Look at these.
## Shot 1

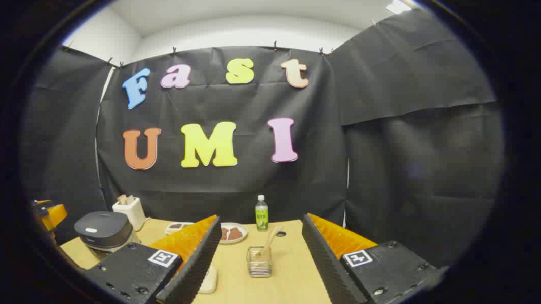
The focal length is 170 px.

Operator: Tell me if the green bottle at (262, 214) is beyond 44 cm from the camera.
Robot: Yes
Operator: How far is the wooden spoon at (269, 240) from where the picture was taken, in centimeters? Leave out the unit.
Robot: 45.8
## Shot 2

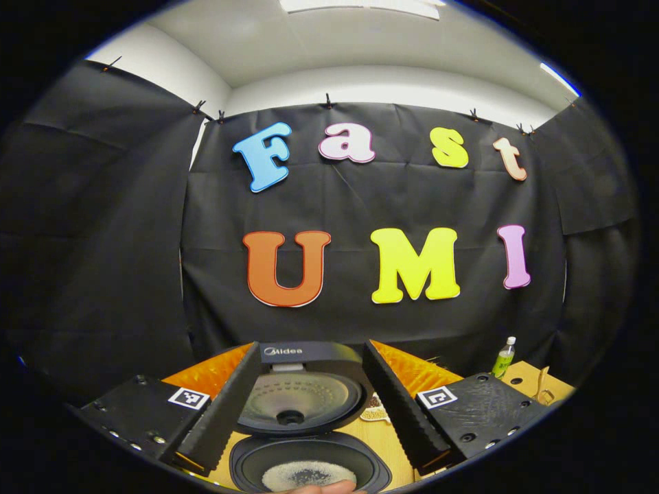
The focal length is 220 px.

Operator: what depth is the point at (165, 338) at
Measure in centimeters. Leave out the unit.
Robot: 56.2
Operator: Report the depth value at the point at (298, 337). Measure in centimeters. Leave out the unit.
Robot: 69.9
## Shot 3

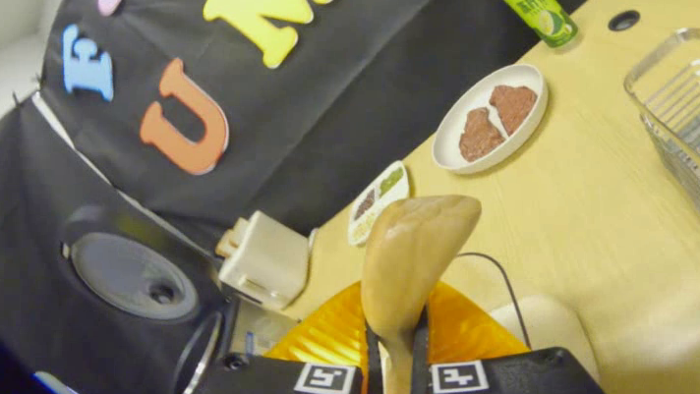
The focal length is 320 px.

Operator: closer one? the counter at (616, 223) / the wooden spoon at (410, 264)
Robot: wooden spoon
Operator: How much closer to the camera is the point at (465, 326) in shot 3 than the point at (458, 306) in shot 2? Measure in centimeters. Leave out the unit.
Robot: 56.6
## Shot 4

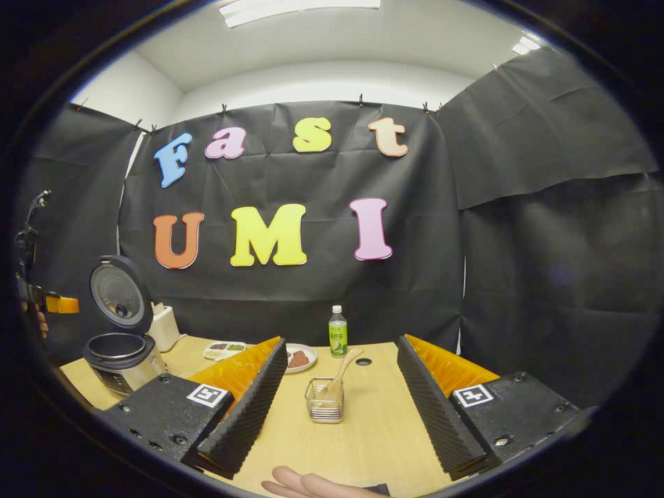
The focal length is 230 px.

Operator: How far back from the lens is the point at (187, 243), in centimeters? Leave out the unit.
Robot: 91.9
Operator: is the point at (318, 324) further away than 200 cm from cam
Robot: No
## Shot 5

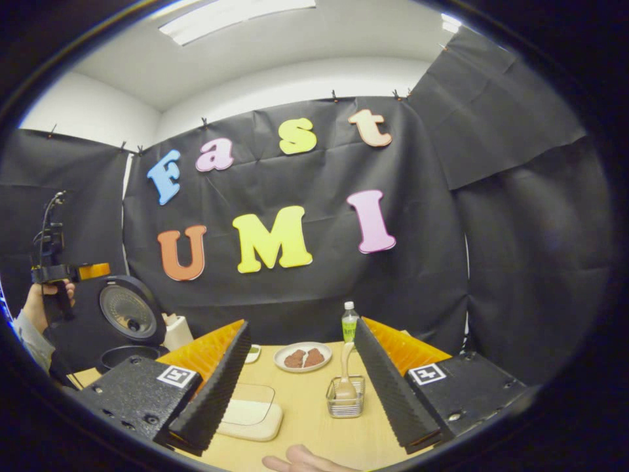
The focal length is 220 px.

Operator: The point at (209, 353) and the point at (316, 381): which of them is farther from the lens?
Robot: point at (316, 381)
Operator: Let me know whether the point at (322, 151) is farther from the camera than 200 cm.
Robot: No
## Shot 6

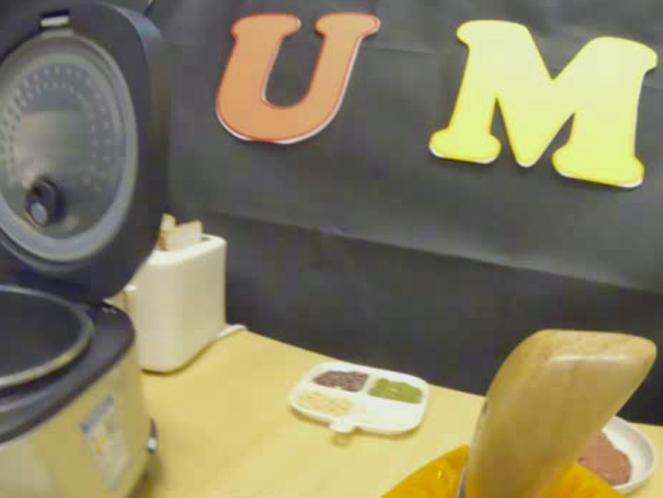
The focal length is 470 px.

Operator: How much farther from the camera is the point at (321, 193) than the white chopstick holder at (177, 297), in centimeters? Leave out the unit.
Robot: 23.7
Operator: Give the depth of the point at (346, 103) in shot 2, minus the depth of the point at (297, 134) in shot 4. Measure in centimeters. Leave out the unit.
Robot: -19.3
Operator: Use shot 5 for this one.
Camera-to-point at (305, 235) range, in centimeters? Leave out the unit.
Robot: 95.1
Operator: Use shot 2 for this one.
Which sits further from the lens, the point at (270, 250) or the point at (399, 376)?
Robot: point at (270, 250)
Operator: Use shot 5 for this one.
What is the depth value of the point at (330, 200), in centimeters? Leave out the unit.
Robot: 96.2
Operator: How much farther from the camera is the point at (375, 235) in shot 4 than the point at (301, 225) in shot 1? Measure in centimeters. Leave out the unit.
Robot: 19.1
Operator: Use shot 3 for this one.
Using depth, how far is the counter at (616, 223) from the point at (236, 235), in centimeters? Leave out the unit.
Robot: 64.0
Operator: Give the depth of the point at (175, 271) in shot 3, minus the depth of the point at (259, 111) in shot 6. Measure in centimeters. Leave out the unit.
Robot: -34.4
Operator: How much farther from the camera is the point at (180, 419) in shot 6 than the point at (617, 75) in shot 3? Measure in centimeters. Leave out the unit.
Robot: 21.2
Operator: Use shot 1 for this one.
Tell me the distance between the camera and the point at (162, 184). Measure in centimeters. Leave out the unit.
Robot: 84.8
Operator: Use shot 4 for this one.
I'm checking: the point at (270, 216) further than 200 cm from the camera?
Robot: No
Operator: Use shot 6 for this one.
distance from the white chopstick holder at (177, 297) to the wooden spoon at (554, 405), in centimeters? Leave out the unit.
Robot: 53.3
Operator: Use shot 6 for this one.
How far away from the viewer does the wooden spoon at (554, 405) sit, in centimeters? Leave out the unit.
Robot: 8.0
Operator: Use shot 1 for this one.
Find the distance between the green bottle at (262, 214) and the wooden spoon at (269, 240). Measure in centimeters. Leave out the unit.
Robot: 26.8
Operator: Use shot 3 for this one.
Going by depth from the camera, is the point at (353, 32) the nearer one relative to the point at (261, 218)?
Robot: Yes
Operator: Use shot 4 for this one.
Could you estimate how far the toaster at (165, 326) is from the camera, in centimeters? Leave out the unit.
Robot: 63.3
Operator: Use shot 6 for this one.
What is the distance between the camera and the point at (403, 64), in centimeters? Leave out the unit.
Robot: 75.0
